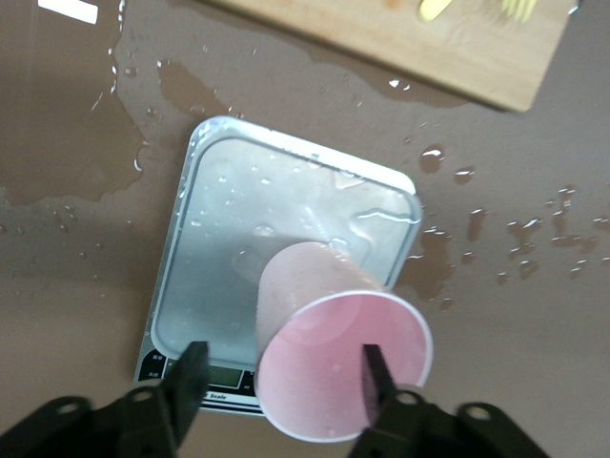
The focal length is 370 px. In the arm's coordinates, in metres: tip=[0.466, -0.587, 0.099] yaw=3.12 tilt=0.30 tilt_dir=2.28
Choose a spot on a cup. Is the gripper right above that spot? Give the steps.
Cup: at (299, 401)
Spot straight below the gripper: (263, 275)
Error right in the picture ≈ 0.007 m
Error up in the picture ≈ -0.020 m
Picture right, in the arm's axes = (cos(yaw), sin(yaw)) = (cos(3.12), sin(3.12)) = (-1.000, 0.022)
Picture up, in the arm's axes = (-sin(yaw), cos(yaw)) = (-0.022, -1.000)
Move = error right × picture right + error up × picture up = 0.007 × (-1.000, 0.022) + (-0.020) × (-0.022, -1.000) = (-0.007, 0.020) m
Target = tip + move = (0.466, -0.587) + (-0.007, 0.020) = (0.459, -0.567) m
Distance to move = √((-0.007)² + 0.020²) = 0.021 m
Lined up (within 0.02 m)? 0.021 ≥ 0.02, so no
